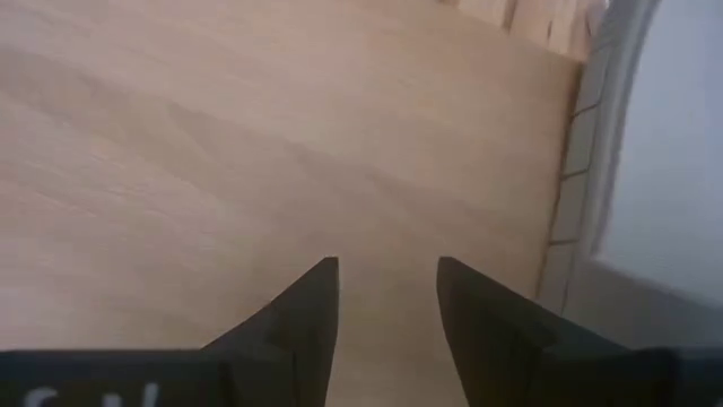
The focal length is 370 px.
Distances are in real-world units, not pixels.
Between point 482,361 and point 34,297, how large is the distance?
0.389 ft

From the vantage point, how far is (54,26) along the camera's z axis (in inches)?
4.48

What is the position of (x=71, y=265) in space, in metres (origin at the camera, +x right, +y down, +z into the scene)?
(-0.082, 0.017, 0.104)

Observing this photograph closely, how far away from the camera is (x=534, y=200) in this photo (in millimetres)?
141

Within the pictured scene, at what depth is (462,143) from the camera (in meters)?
0.139

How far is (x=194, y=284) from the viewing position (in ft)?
0.359

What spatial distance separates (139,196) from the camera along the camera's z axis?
0.111 meters

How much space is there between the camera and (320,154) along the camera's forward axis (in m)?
0.125

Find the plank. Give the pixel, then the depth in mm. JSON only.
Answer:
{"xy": [226, 147], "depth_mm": 119}

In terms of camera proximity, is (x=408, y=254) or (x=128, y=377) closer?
(x=128, y=377)

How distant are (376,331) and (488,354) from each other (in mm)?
50

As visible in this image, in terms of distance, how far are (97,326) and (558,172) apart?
0.546 ft

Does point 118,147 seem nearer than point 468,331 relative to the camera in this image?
No

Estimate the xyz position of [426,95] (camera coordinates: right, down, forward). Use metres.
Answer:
(0.026, -0.042, 0.139)

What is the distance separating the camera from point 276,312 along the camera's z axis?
70mm

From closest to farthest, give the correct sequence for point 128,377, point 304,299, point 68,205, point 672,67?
point 128,377 → point 304,299 → point 68,205 → point 672,67

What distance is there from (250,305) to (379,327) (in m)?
0.041

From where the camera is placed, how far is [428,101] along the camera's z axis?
0.139m
